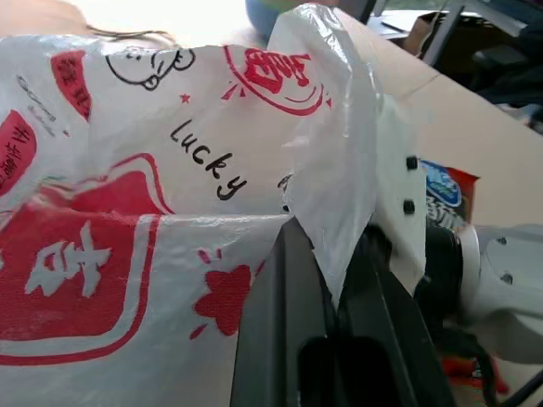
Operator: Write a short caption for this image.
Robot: A gripper holding a printed white plastic bag over a pale table.
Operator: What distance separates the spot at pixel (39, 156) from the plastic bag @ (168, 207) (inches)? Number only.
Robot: 2.7
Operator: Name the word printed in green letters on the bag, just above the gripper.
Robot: It says "lucky", but in black letters.
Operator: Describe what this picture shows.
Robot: A dark gripper pinches the edge of a white plastic bag with red and black printed designs, with a pale tabletop, a colourful packet and part of a light-coloured robot arm behind it.
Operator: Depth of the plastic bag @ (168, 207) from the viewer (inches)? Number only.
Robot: 5.0
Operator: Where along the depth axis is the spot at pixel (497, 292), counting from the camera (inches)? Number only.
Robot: 6.5
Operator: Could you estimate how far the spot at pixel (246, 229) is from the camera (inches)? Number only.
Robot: 4.1
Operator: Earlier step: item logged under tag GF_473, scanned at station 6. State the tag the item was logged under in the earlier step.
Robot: GF_473
